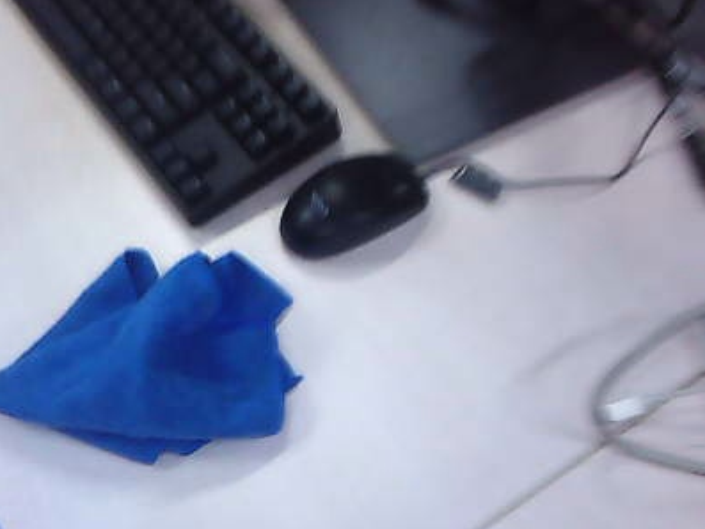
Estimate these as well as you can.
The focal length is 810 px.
How far from the camera would you say the spot at (54, 31) is? Use cm. Digits only.
63.9
From this vantage point, how far off is the keyboard near (155, 41)? Use cm. Digits only.
62.5
In this photo, does the spot at (169, 480) lie less than 40 cm from the point the shot was taken from? Write 1 for yes and 0 for no.
0
Give me the depth of the black mouse near (356, 201). Use cm. Digits only.
56.2
